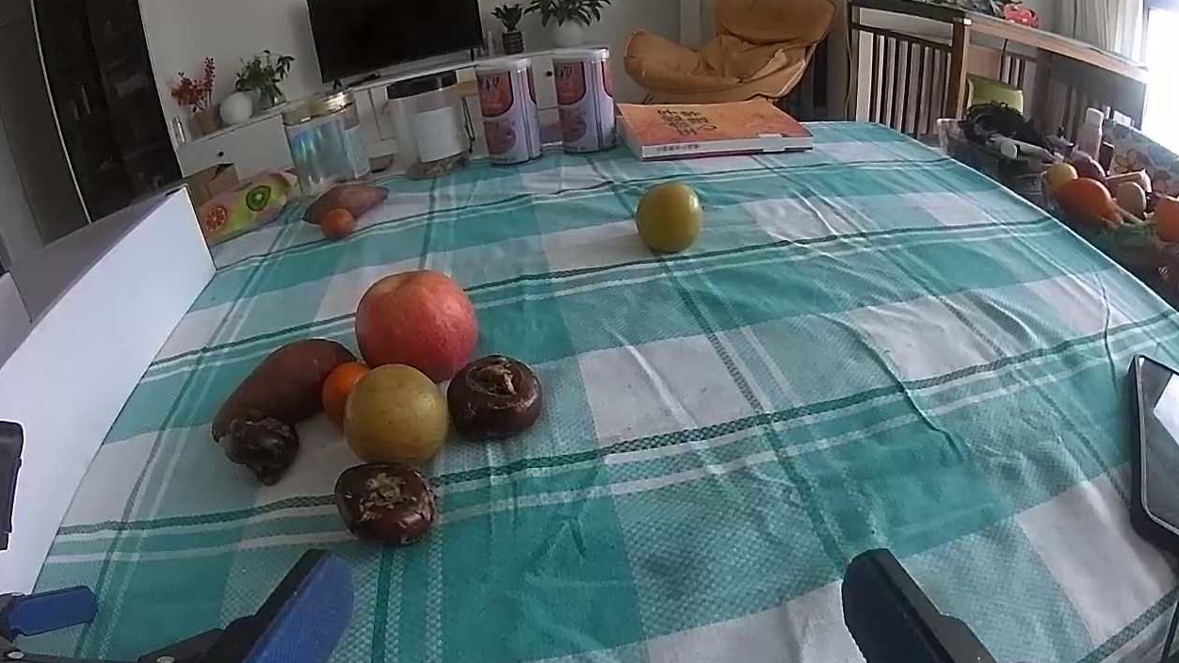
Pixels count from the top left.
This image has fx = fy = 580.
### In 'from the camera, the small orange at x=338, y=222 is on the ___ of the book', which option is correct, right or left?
Left.

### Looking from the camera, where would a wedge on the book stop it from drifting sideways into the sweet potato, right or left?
Left.

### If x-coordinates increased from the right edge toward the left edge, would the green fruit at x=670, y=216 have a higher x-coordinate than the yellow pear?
No.

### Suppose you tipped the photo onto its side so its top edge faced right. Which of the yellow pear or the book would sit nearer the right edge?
The book.

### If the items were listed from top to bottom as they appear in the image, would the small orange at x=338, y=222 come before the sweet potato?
Yes.

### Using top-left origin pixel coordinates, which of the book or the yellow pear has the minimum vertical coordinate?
The book.

